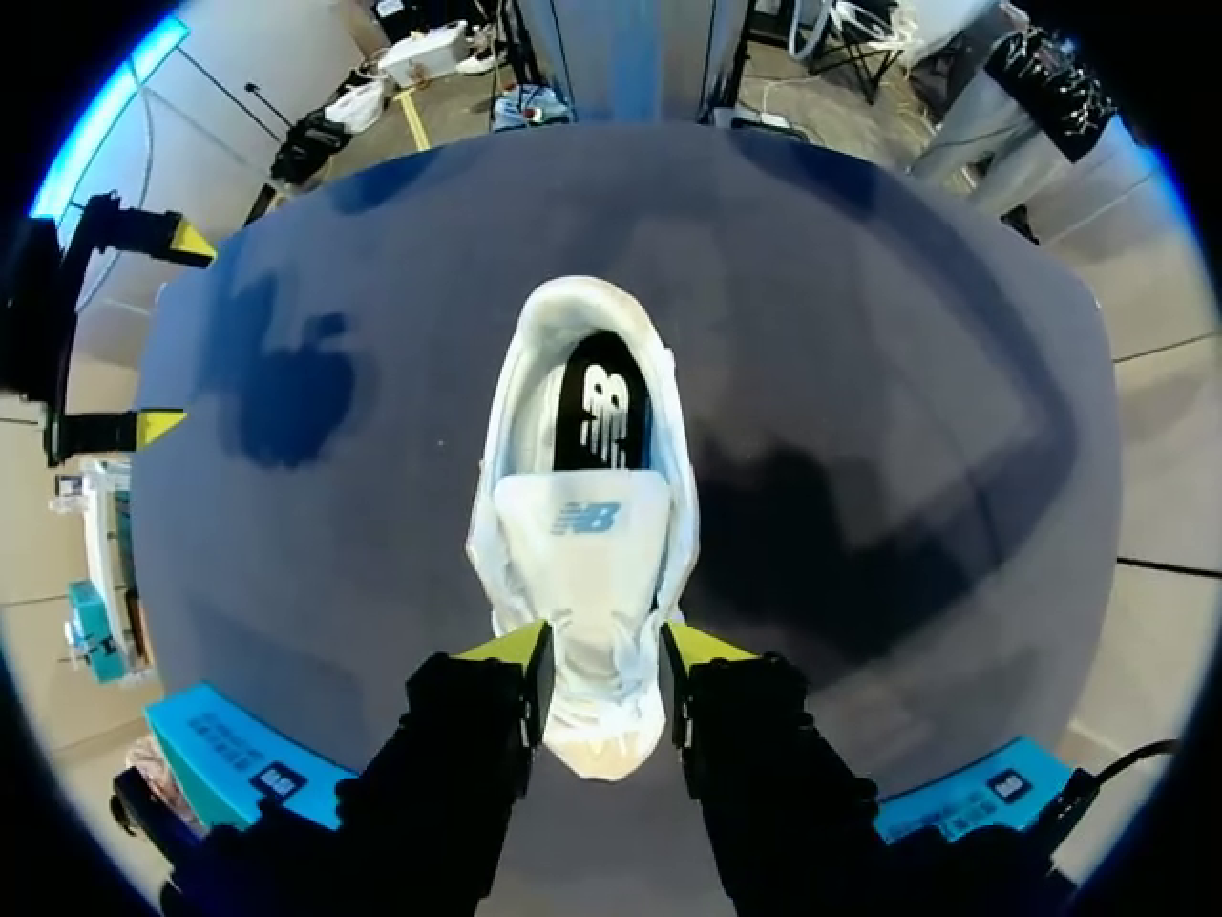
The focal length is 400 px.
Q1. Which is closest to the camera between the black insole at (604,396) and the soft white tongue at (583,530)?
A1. The soft white tongue

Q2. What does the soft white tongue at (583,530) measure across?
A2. 5.9 cm

